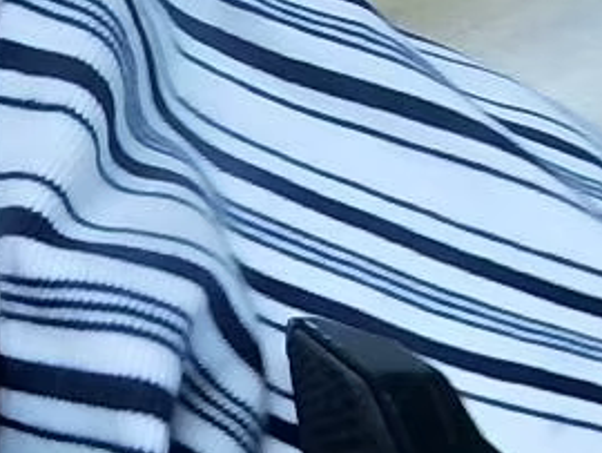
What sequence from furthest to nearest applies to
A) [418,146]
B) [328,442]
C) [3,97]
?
[418,146], [3,97], [328,442]

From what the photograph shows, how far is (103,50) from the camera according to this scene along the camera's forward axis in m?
0.116

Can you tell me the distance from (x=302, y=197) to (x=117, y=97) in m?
0.039

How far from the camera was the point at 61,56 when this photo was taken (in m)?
0.110

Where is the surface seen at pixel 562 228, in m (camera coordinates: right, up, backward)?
(0.050, -0.001, -0.146)

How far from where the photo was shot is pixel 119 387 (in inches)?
3.14

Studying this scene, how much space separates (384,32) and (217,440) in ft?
0.373

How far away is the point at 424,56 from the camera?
0.183 m

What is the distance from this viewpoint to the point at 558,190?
0.155 metres

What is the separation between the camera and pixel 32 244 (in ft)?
0.292

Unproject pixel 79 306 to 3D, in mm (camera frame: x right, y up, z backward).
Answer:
(-29, -10, -85)

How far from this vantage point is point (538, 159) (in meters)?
0.166

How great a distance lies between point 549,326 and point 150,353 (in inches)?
3.19

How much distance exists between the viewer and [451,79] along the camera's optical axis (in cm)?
18.0

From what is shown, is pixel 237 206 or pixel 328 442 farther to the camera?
pixel 237 206

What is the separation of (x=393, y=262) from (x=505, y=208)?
0.093ft

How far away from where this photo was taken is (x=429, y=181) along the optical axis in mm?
143

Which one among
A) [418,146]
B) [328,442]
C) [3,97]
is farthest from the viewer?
[418,146]

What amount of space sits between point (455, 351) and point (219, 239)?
4.6cm

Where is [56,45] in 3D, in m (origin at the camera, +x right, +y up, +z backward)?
(-0.040, 0.030, -0.111)

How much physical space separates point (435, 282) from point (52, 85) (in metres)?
0.075

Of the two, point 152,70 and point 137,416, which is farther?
point 152,70

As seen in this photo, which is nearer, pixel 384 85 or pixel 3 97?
pixel 3 97
